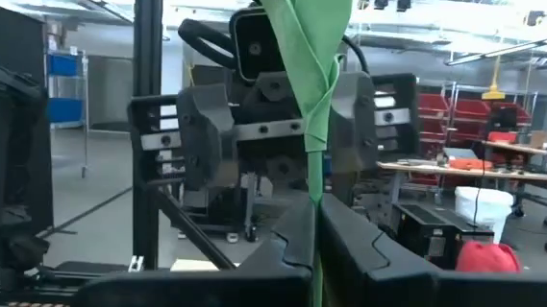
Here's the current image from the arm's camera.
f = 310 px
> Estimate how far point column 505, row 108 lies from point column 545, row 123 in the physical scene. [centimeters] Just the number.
73.0
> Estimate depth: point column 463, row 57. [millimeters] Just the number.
4445
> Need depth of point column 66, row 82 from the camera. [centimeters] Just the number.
368.7
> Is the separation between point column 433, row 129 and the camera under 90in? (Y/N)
N
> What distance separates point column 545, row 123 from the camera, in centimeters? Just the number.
412.0
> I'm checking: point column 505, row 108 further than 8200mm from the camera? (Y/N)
N
